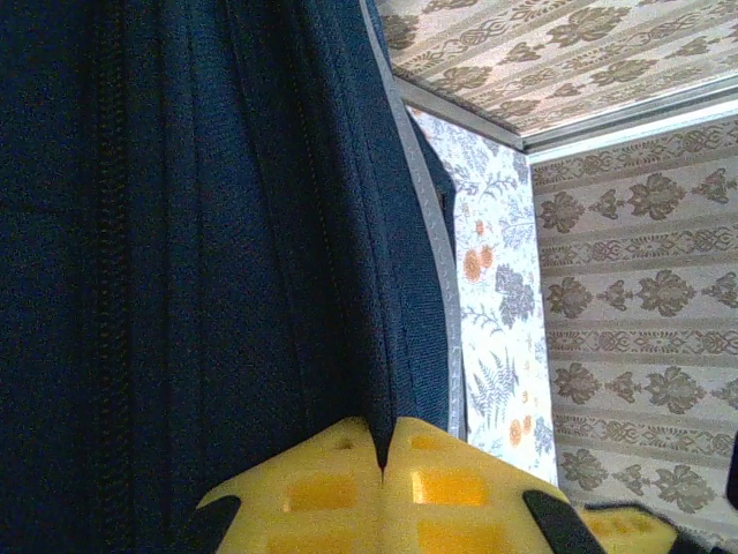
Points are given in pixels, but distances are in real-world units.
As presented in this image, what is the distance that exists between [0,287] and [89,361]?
1.8 centimetres

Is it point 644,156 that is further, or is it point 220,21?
point 644,156

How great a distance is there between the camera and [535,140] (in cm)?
73.5

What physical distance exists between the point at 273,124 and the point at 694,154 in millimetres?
721

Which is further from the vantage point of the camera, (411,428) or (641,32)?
(641,32)

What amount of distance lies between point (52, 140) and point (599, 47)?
0.536 m

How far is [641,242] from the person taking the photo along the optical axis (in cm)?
66.6

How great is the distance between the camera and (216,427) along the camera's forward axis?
0.081 metres

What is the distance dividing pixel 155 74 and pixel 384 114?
4.7cm

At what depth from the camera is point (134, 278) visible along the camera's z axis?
78 millimetres

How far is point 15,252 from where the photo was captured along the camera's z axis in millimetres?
73

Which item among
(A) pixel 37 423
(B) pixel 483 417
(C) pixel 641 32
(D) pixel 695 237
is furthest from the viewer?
(D) pixel 695 237

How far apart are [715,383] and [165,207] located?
0.754 metres

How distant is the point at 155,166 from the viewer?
81 millimetres

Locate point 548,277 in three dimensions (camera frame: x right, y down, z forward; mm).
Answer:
(297, 0, 760)

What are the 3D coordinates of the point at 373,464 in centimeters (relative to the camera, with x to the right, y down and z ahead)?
(0.0, 3.0, 7.1)

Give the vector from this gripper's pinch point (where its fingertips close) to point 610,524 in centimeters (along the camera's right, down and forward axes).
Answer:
(11.0, 8.2, 11.6)

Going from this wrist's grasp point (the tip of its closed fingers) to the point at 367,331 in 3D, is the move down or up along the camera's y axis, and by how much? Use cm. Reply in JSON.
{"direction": "up", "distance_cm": 2.4}

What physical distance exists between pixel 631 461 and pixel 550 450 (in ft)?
0.414

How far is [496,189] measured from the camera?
61.0cm

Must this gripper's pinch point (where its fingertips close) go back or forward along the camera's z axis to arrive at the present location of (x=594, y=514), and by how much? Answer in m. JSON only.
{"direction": "forward", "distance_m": 0.121}

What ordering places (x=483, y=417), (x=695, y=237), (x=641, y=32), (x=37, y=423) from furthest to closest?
(x=695, y=237), (x=483, y=417), (x=641, y=32), (x=37, y=423)

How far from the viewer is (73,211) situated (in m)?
0.080

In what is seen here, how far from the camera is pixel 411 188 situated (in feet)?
0.340

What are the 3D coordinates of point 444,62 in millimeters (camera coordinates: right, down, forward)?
(76, -227, 473)

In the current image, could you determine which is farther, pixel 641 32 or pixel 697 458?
pixel 697 458

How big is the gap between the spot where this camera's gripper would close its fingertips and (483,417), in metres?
0.482
